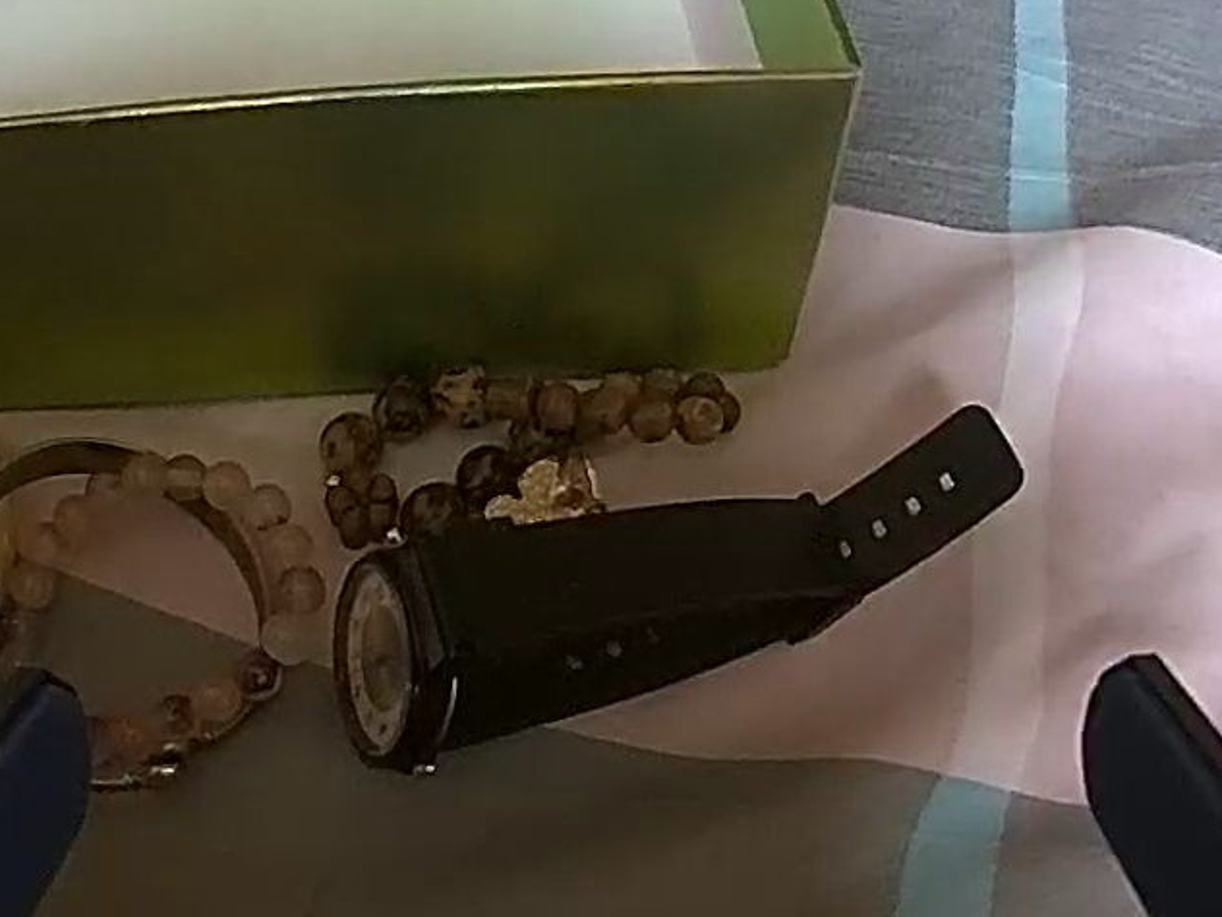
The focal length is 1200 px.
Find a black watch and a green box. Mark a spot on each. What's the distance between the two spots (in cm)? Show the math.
Black watch: pixel (465, 633), depth ≈ 15.7 cm
Green box: pixel (33, 49), depth ≈ 28.3 cm
Difference in the image plane ≈ 17.3 cm
Depth difference = 28.3 − 15.7 = 12.6 cm
Straight-line distance = √(difference in the image plane² + depth difference²) = √(17.3² + 12.6²) = 21.4 cm
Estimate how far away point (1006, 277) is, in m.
0.25
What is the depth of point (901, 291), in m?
0.24
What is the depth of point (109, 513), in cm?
20.2
